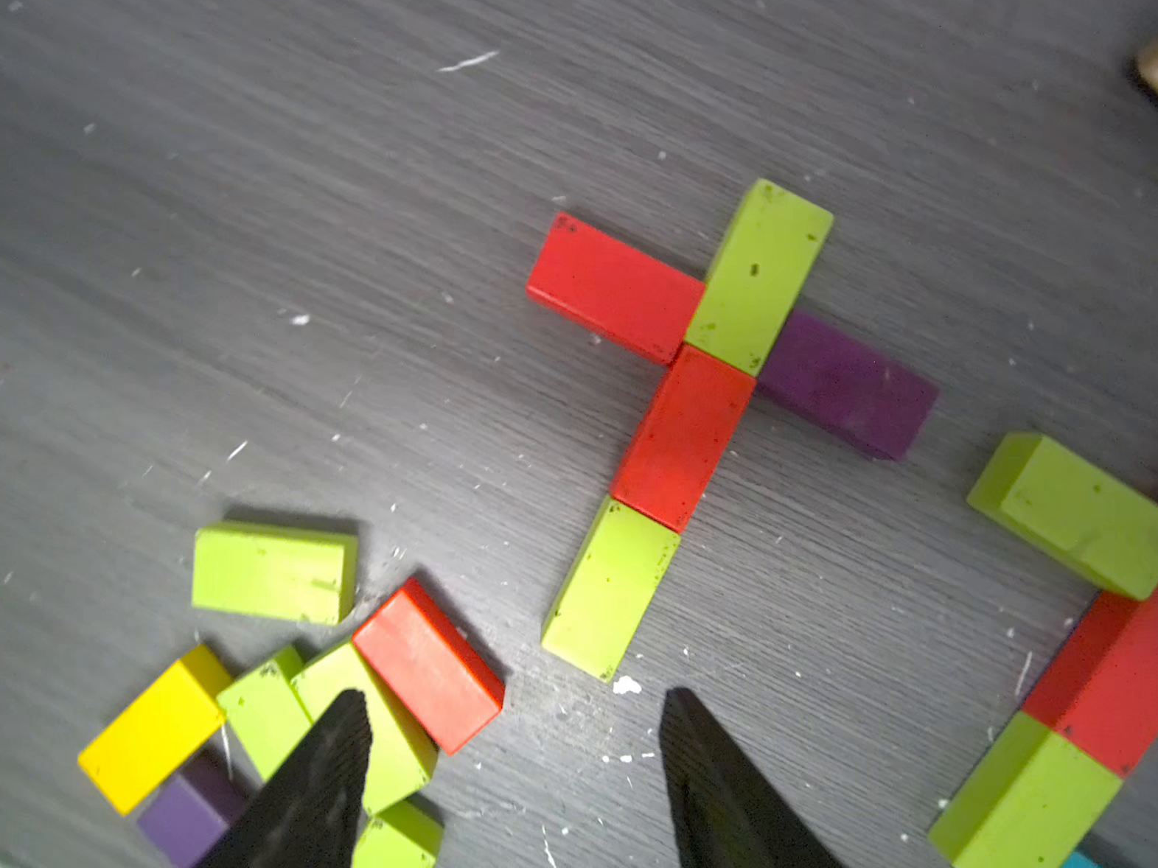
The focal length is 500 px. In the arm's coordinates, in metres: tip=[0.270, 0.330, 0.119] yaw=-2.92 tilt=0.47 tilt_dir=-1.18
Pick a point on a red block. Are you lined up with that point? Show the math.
Red block: at (595, 280)
Spot straight below the gripper: (547, 563)
Error right in the picture ≈ 0.017 m
Error up in the picture ≈ 0.102 m
Picture right, in the arm's axes = (cos(yaw), sin(yaw)) = (cos(-2.92), sin(-2.92)) = (-0.976, -0.220)
Picture up, in the arm's axes = (-sin(yaw), cos(yaw)) = (0.220, -0.976)
Move = error right * picture right + error up * picture up = 0.017 * (-0.976, -0.220) + 0.102 * (0.220, -0.976) = (0.006, -0.103) m
Goal = tip + move = (0.270, 0.330) + (0.006, -0.103) = (0.276, 0.227) m
Distance to move = sqrt(0.006^2 + (-0.103)^2) = 0.103 m
Lined up (within 0.02 m)? 0.103 >= 0.02, so no
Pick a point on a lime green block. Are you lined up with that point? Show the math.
Lime green block: at (1037, 792)
Spot straight below the gripper: (547, 563)
Error right in the picture ≈ 0.176 m
Error up in the picture ≈ -0.067 m
Picture right, in the arm's axes = (cos(yaw), sin(yaw)) = (cos(-2.92), sin(-2.92)) = (-0.976, -0.220)
Picture up, in the arm's axes = (-sin(yaw), cos(yaw)) = (0.220, -0.976)
Move = error right * picture right + error up * picture up = 0.176 * (-0.976, -0.220) + (-0.067) * (0.220, -0.976) = (-0.187, 0.027) m
Goal = tip + move = (0.270, 0.330) + (-0.187, 0.027) = (0.083, 0.357) m
Distance to move = sqrt((-0.187)^2 + 0.027^2) = 0.189 m
Lined up (within 0.02 m)? 0.189 >= 0.02, so no
